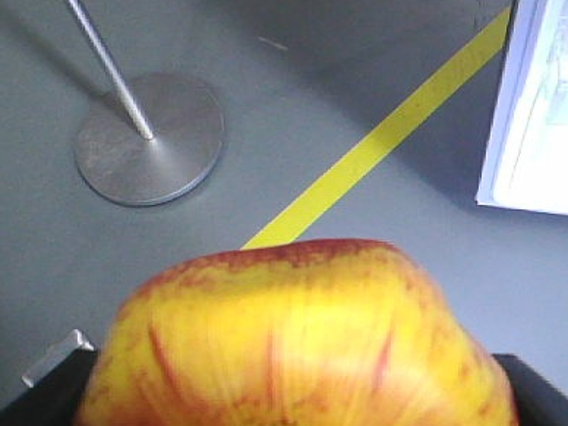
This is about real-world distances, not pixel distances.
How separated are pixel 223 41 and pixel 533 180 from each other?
2.296 ft

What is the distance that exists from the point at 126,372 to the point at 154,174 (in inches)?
48.33

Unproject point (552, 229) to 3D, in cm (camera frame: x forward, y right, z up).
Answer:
(116.7, 43.8, -2.6)

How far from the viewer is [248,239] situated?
4.085 ft

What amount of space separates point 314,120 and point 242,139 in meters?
0.14

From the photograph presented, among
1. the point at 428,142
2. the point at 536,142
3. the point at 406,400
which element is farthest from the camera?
the point at 428,142

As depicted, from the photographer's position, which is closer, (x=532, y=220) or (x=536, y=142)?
(x=536, y=142)

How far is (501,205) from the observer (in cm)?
109.6

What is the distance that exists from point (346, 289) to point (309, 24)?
140.2 centimetres

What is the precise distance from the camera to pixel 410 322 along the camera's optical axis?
0.305 feet

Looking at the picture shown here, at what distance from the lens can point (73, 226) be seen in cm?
131.0

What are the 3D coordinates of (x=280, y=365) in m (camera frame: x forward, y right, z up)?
(0.088, 0.000, -0.019)

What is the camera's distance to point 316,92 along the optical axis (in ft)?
4.47

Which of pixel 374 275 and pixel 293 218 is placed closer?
pixel 374 275

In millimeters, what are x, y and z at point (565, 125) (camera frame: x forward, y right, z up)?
(846, 332, 104)

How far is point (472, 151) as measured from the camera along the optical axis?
4.112 ft

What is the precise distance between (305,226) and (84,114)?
0.51 meters

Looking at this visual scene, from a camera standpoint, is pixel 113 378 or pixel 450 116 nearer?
pixel 113 378

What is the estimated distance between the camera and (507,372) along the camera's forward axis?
4.20 inches

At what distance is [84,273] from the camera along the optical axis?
4.145 feet

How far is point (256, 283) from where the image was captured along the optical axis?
3.78 inches

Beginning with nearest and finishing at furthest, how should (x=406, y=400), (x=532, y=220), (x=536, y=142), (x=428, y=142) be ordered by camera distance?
(x=406, y=400), (x=536, y=142), (x=532, y=220), (x=428, y=142)

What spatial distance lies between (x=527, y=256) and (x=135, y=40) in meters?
0.88
